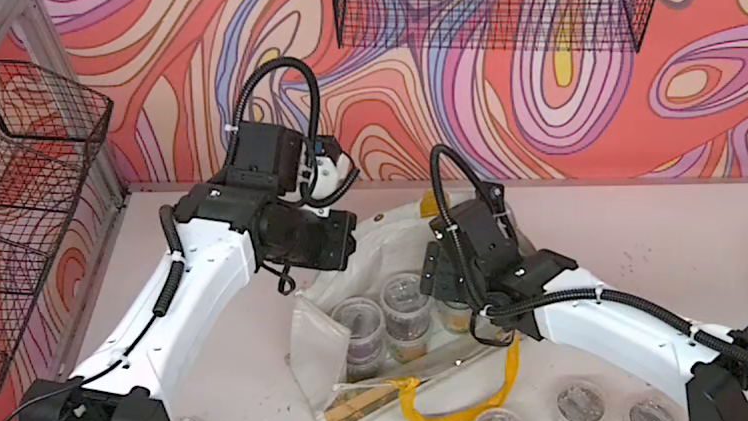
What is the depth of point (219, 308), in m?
0.59
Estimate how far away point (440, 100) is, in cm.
114.6
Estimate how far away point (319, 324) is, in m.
0.85
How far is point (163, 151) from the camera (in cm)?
120.7
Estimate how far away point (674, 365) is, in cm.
56.6
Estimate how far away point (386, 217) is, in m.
0.90
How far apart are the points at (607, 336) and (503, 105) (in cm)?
61.3
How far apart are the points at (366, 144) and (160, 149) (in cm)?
33.9
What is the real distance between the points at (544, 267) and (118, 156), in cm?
81.8
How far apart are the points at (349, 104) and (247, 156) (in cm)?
47.2
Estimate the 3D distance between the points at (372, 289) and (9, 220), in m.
0.47
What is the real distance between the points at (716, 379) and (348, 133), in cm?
79.1
